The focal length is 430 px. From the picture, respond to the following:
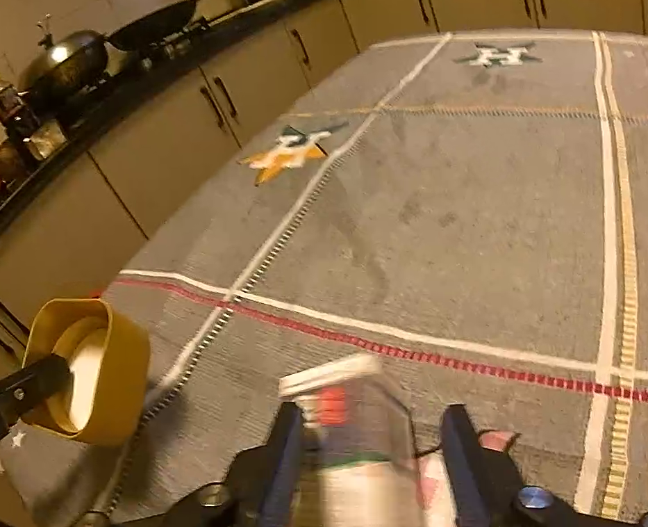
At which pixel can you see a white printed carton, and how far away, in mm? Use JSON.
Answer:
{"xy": [358, 491], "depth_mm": 101}

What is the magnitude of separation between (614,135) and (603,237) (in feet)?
0.394

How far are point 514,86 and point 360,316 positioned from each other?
29.0 cm

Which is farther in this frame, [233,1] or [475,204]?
[233,1]

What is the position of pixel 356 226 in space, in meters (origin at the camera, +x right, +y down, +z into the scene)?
(0.020, -0.023, 0.263)

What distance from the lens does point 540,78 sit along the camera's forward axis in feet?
1.147

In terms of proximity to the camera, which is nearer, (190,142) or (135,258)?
(135,258)

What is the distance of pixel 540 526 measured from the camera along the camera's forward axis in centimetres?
6.0

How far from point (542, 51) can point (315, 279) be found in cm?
40.1

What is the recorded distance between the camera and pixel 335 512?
0.100 metres

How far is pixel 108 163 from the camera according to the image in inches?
34.33

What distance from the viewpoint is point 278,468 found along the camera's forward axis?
8.4 centimetres

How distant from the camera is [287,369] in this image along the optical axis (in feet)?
0.650

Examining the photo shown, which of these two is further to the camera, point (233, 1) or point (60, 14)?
point (233, 1)

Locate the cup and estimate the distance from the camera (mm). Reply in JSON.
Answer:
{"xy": [114, 373], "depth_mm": 162}

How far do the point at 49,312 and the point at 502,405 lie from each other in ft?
0.716

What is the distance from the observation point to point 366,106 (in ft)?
1.347

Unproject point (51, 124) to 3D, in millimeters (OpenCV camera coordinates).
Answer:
(-614, -321, 774)

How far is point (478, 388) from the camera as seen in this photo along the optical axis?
156 mm
